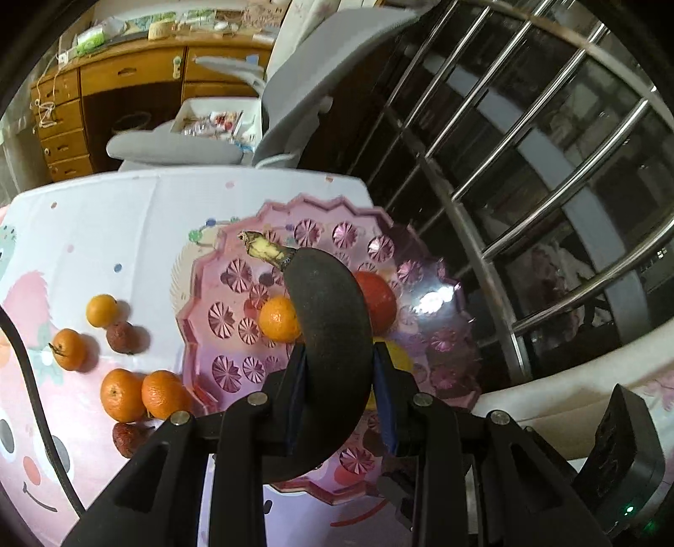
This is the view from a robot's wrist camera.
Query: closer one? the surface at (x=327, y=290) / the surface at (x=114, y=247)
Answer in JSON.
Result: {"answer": "surface at (x=327, y=290)"}
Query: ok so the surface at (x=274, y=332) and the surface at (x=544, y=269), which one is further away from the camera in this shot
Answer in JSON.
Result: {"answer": "surface at (x=544, y=269)"}
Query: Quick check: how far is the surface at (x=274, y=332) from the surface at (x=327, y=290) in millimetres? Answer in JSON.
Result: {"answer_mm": 113}
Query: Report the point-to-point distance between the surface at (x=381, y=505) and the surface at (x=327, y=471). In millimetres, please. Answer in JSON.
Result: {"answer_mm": 77}
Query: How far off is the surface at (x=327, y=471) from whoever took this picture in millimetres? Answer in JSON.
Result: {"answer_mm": 196}
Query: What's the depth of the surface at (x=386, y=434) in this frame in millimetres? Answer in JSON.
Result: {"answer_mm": 72}
